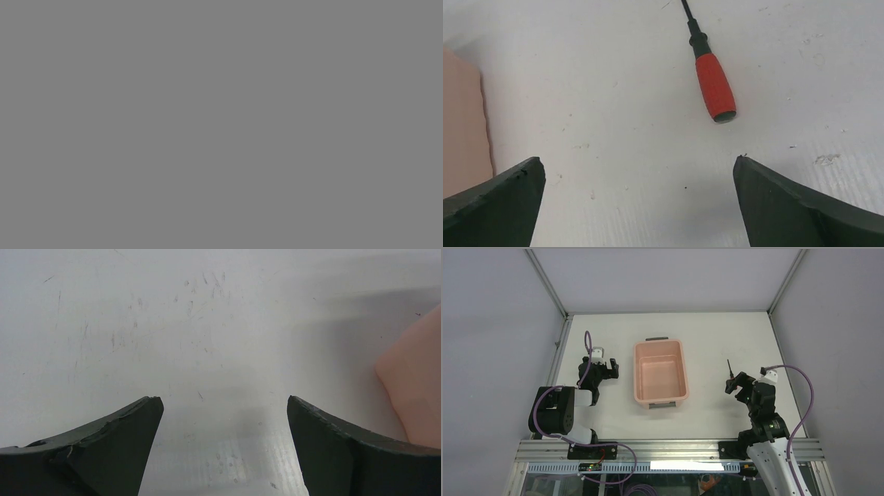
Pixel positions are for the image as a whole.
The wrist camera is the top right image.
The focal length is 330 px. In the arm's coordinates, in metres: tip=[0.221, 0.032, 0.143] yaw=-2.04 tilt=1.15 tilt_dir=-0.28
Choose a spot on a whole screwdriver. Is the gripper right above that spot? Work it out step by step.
Whole screwdriver: at (707, 66)
Going straight down, the gripper lands at: (703, 181)
Gap right in the image ~ 0.011 m
Gap up in the image ~ 0.090 m
Image right, in the arm's axes = (cos(yaw), sin(yaw)) = (cos(-2.04), sin(-2.04)) = (-0.452, -0.892)
Image up, in the arm's axes = (-sin(yaw), cos(yaw)) = (0.892, -0.452)
Move = gap right * image right + gap up * image up = 0.011 * (-0.452, -0.892) + 0.090 * (0.892, -0.452) = (0.075, -0.050) m
Goal = tip + move = (0.221, 0.032) + (0.075, -0.050) = (0.296, -0.018) m
Length of the move = sqrt(0.075**2 + (-0.050)**2) = 0.090 m
Lined up (within 0.02 m)? 0.090 >= 0.02, so no
